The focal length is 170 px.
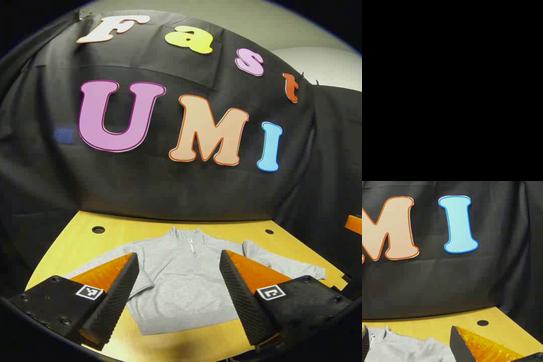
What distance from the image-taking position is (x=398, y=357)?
43.7cm

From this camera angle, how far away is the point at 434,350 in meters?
0.48

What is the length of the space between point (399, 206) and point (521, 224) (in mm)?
696

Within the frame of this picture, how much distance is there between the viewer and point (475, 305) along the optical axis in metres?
0.90

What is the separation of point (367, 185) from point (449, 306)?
80.6 cm

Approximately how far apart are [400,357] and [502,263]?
0.73 metres

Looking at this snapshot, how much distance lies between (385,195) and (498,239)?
628 mm

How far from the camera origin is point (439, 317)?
803mm

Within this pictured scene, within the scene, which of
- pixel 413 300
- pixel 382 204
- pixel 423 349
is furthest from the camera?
pixel 413 300

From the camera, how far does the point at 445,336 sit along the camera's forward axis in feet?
2.05

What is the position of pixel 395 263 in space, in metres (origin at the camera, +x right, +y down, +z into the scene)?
(-0.259, -0.041, 0.719)

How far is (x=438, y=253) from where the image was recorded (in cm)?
77.8

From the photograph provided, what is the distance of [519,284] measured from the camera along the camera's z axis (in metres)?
0.95

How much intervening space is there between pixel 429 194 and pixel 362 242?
0.41 meters

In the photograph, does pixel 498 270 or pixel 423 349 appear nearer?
pixel 423 349

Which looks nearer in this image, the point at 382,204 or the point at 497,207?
the point at 382,204

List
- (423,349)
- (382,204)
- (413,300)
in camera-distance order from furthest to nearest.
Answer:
(413,300) → (382,204) → (423,349)

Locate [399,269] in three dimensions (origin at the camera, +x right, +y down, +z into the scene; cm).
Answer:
(-24.5, -0.9, 73.1)

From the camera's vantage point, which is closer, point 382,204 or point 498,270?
point 382,204

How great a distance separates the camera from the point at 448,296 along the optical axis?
0.84m

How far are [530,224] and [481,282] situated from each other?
1.642ft

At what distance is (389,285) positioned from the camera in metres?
0.73

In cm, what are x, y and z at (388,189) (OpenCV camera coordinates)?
(-28.1, -44.1, 63.6)
